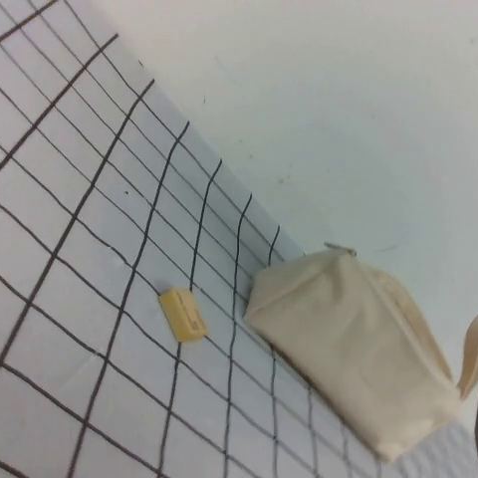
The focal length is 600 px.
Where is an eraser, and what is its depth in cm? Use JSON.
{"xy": [182, 316], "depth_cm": 39.5}
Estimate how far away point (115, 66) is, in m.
0.528
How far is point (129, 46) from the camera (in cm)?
55.8
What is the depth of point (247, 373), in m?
0.448
